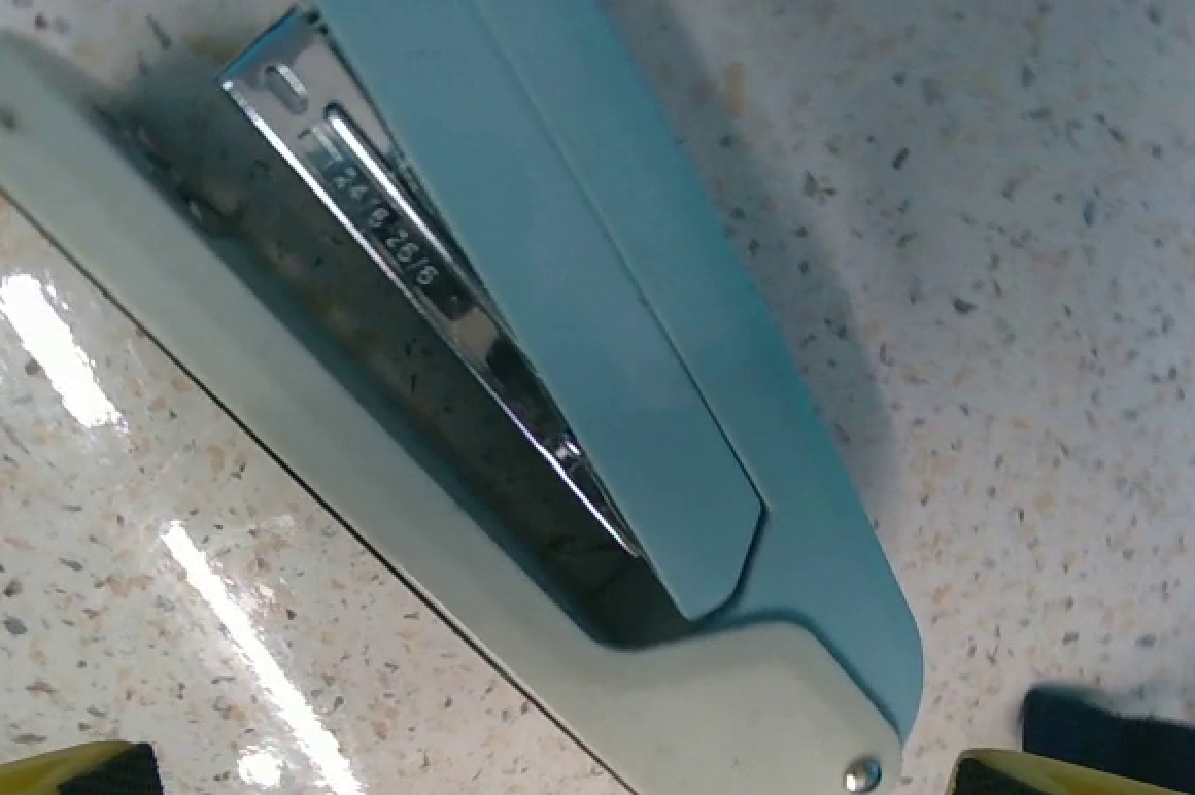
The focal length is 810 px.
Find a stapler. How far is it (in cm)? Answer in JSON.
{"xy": [680, 581], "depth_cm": 10.8}
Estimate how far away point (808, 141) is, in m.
0.126
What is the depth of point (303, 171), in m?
0.098
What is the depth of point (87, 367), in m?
0.124
